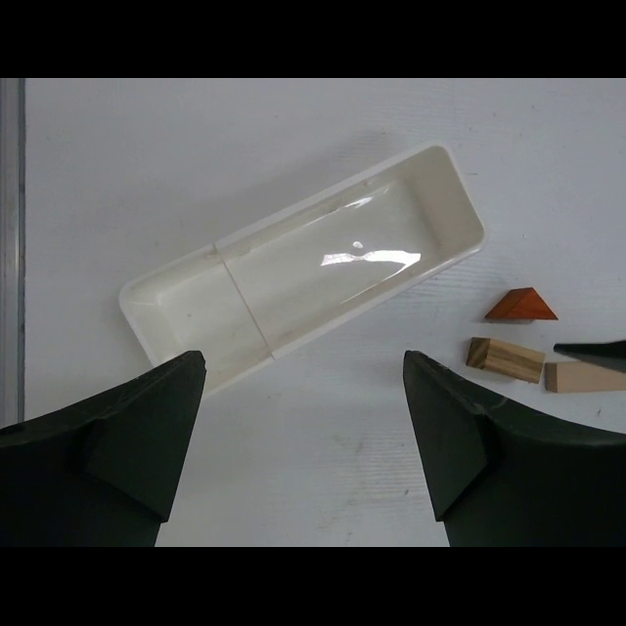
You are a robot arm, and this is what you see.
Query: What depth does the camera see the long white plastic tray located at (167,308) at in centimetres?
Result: 32.6cm
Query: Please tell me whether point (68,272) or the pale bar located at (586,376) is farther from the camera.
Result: The pale bar located at (586,376)
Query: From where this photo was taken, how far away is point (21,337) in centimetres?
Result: 31.0cm
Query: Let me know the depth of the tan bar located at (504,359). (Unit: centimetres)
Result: 34.6cm
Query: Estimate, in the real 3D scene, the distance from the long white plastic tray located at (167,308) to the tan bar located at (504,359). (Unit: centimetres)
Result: 30.2cm
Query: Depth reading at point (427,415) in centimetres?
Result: 11.7cm
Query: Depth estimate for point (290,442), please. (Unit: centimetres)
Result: 34.5cm
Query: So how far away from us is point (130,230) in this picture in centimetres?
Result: 32.3cm
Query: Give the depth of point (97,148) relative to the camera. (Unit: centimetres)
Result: 31.9cm
